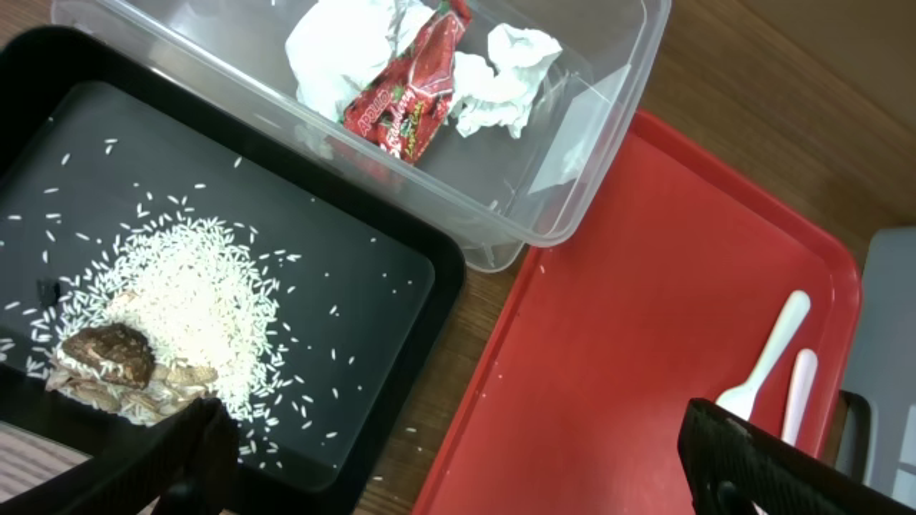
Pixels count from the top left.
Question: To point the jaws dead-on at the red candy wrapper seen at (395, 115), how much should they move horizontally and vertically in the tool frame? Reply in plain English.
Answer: You'd move 4.1 cm to the left and 2.4 cm up.

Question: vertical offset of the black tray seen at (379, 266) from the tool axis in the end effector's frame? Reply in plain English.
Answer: The up/down offset of the black tray seen at (379, 266) from the tool axis, in the end effector's frame, is 6.8 cm down.

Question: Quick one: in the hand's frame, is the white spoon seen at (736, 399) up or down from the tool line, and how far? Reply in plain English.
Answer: The gripper's vertical error to the white spoon seen at (736, 399), expressed in its own frame, is 18.6 cm down.

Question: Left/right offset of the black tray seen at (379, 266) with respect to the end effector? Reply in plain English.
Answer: 5.2 cm to the left, approximately.

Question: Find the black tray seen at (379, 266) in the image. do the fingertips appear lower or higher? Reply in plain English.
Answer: In the image, the fingertips appear lower than the black tray seen at (379, 266).

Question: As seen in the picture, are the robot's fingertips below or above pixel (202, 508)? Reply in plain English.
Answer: In the picture, the robot's fingertips are above pixel (202, 508).

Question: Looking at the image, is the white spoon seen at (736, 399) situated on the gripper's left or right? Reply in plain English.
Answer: Right, that's it.

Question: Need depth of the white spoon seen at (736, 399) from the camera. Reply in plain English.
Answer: 36.1 cm from the camera.

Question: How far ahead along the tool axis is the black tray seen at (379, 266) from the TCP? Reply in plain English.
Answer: 20.4 cm more.

